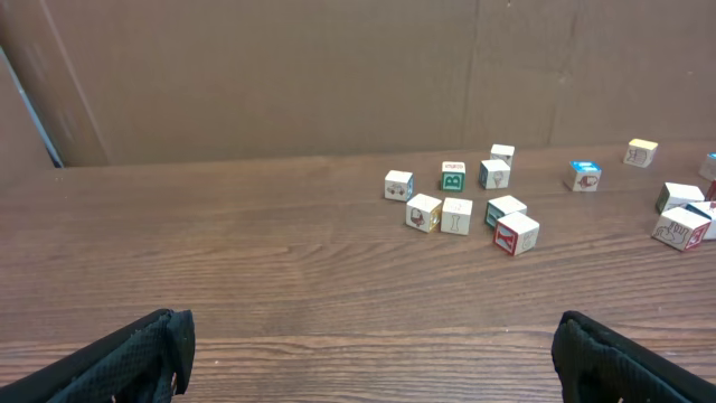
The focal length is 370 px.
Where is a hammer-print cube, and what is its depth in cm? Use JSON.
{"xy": [506, 205], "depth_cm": 39.7}
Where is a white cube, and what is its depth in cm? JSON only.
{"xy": [682, 225], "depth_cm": 35.3}
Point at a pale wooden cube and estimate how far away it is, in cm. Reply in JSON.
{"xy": [518, 228], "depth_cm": 36.0}
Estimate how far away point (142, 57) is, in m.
0.531
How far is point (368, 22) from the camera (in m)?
0.503
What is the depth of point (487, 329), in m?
0.293
